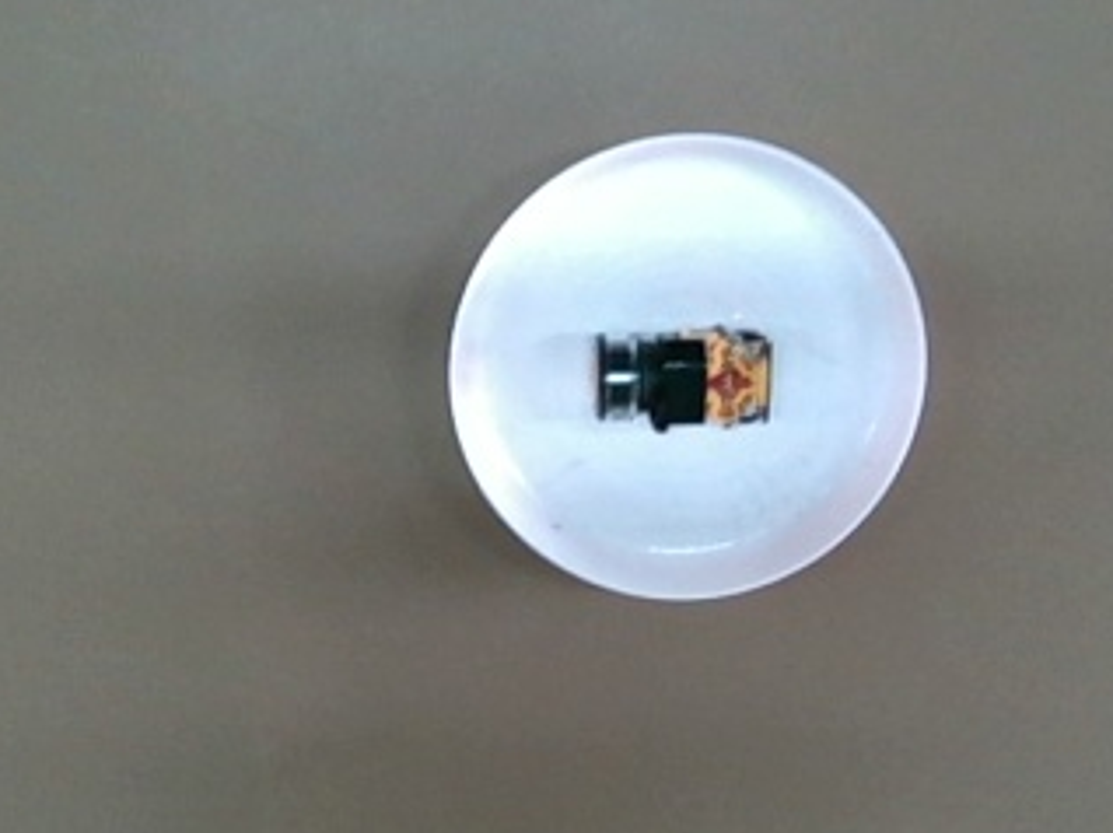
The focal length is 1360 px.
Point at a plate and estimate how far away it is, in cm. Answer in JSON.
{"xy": [698, 285], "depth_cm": 52.9}
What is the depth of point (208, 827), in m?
0.593
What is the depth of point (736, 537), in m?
0.554
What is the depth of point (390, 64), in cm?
51.5
